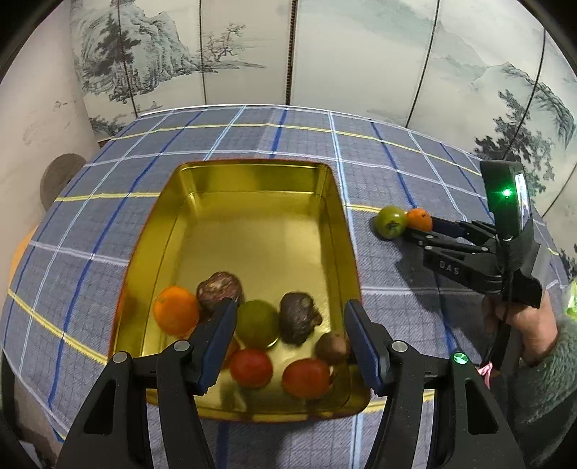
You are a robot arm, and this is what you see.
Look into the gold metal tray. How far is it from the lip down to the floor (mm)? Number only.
45

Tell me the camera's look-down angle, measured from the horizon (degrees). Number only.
52

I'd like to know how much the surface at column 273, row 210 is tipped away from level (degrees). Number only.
1

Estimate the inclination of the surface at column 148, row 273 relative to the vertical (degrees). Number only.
0

